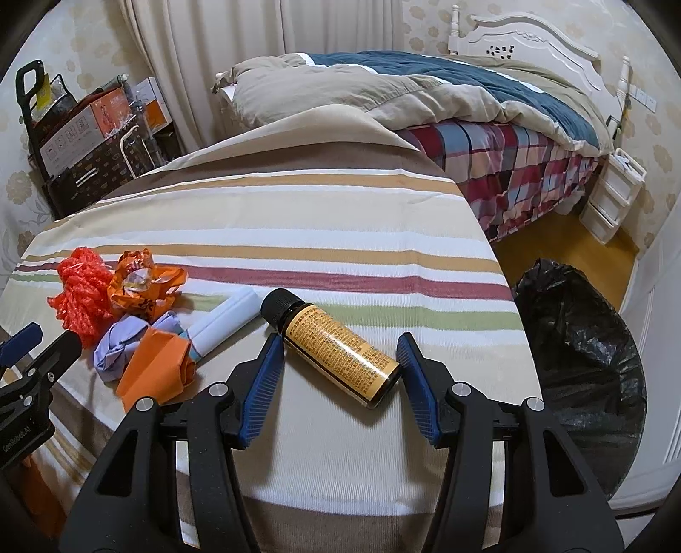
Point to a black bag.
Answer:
(582, 353)

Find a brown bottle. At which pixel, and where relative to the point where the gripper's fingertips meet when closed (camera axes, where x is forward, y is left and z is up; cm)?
(340,344), offset (-2.5, 0.1, 0.8)

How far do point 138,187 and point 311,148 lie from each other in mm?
233

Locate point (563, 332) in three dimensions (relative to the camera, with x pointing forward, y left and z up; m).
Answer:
(0.231, -0.273, -0.072)

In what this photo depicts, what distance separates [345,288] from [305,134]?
0.166 metres

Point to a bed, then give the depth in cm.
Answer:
[425,93], 31.0 cm

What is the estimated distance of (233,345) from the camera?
0.126m

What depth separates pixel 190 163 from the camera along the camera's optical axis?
253 millimetres

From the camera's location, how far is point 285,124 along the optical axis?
221 millimetres

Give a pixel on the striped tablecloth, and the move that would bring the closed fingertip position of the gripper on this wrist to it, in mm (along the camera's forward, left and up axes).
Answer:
(298, 212), offset (61, 33, 83)

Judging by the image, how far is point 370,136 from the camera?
0.223 m

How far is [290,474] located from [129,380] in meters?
0.094

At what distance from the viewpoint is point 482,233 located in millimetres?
172

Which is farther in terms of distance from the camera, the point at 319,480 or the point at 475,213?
the point at 475,213

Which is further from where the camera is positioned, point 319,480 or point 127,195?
point 127,195

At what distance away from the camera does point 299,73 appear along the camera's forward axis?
0.408 metres

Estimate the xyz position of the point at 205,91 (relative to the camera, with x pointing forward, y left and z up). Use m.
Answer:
(1.242, 0.893, 1.205)

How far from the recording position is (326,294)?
0.471 feet

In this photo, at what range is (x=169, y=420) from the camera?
2.39 inches

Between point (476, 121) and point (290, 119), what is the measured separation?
366 millimetres

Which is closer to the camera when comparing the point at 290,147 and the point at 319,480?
the point at 319,480
